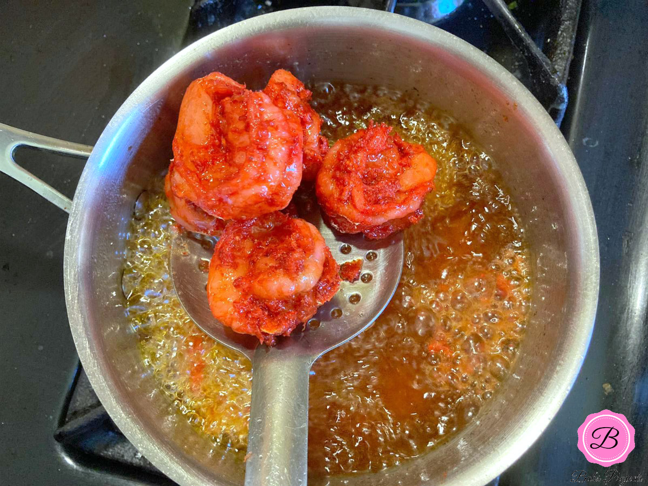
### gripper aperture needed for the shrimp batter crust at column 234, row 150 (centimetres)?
4.7 centimetres.

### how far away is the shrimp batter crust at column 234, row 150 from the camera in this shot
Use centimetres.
21.4 centimetres.

